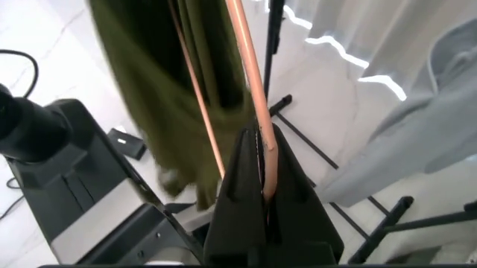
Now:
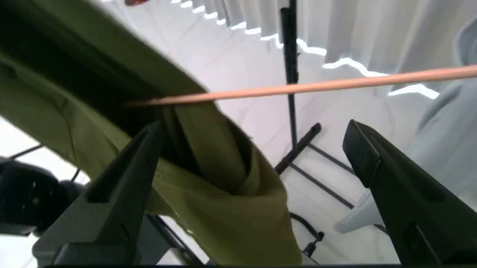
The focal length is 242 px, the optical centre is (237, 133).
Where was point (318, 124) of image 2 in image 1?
[290, 96]
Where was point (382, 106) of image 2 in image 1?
[351, 90]
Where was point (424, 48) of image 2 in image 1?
[400, 40]
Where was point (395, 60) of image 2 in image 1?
[372, 48]
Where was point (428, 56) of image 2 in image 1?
[401, 50]
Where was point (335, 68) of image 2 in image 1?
[316, 44]
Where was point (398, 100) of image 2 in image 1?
[366, 88]
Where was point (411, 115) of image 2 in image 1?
[373, 103]
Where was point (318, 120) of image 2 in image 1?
[290, 92]
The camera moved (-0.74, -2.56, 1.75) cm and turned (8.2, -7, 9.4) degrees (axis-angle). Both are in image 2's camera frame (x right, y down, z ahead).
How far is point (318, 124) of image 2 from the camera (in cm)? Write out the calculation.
Match in image 1: (290, 96)
Lens distortion: small
Corrected for the turn = (290, 96) rotated by (-8.2, 7, -9.4) degrees = (317, 119)
Parallax in y = 119 − 124 = -5 px, too small to triangulate
Depth by eye ≈ 124.2 cm
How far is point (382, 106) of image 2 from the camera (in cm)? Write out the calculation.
Match in image 1: (351, 90)
Lens distortion: small
Corrected for the turn = (351, 90) rotated by (-8.2, 7, -9.4) degrees = (380, 102)
Parallax in y = 102 − 106 = -4 px, too small to triangulate
Depth by eye ≈ 124.2 cm
